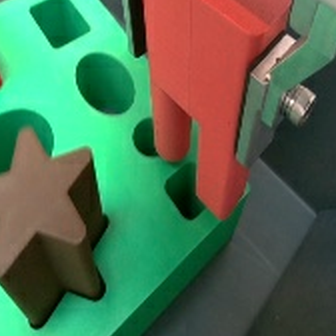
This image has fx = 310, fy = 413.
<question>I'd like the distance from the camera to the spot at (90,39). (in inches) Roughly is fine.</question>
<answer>10 in</answer>
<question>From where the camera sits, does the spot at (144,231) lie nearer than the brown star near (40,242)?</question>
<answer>No</answer>
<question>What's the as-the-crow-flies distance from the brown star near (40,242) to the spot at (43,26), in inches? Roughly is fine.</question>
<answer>8 in</answer>
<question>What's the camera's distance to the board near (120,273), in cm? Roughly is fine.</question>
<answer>17 cm</answer>
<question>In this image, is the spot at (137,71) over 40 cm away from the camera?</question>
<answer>No</answer>
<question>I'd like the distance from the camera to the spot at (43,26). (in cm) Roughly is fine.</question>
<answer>28 cm</answer>
